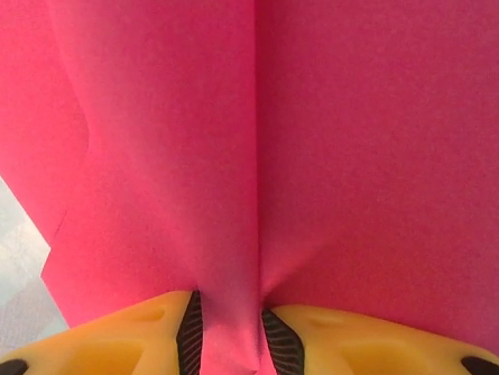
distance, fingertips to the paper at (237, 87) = 5.3cm
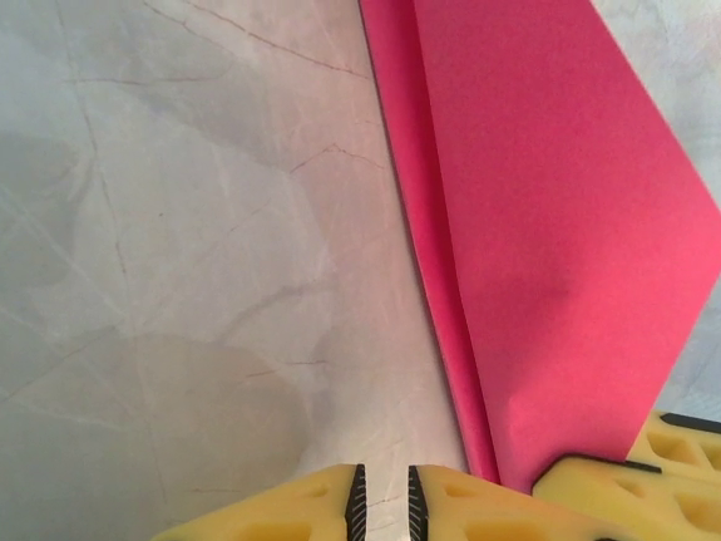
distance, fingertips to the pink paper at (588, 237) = 6.0cm
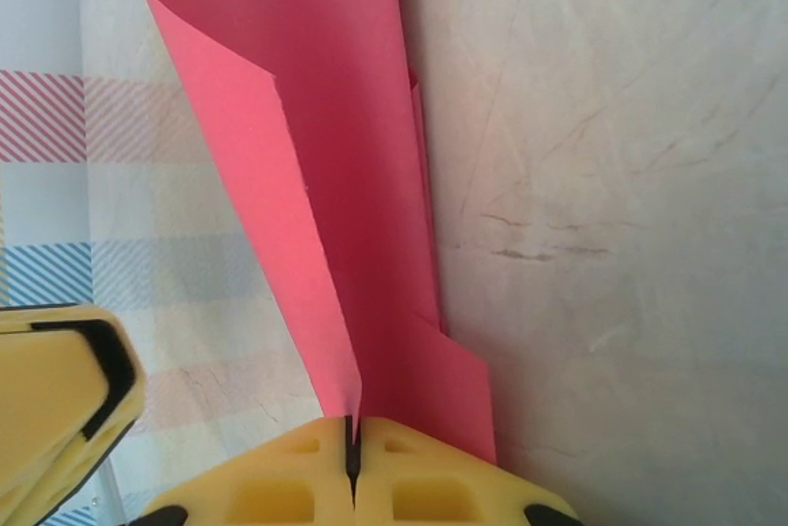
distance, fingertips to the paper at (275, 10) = 7.6cm
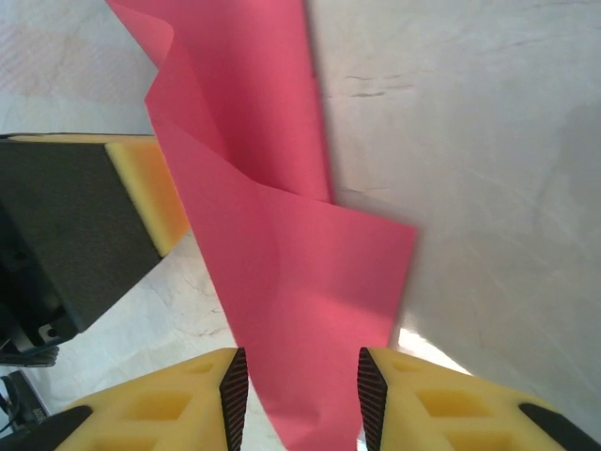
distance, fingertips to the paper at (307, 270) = 3.5cm
